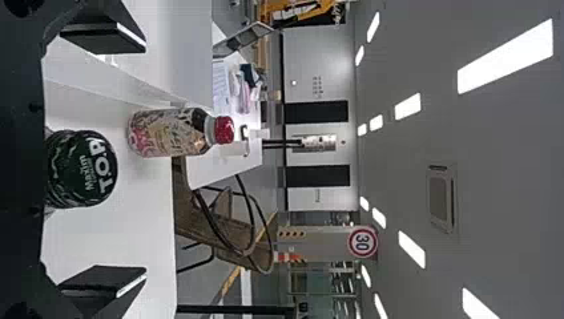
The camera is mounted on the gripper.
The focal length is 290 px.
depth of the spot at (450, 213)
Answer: 3.389 m
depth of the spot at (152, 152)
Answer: 0.380 m
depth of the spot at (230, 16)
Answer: 3.837 m
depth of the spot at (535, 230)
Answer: 2.166 m
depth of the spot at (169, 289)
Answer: 0.476 m
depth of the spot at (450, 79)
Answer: 3.284 m
